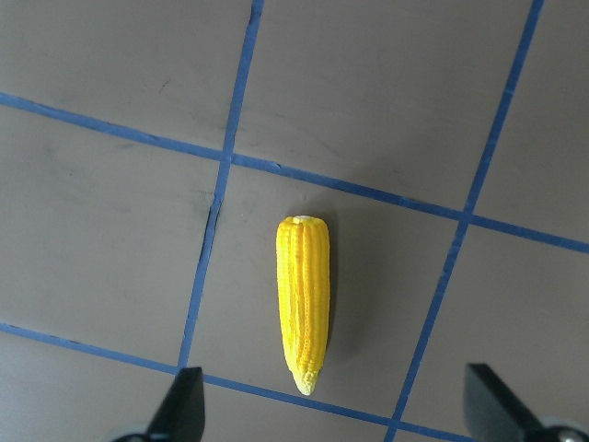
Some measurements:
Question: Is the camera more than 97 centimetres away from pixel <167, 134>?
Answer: No

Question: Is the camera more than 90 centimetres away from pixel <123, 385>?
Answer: No

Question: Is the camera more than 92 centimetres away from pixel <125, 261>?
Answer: No

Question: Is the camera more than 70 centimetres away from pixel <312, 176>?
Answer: No

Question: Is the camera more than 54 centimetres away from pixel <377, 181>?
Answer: No

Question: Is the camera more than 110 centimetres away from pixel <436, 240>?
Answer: No

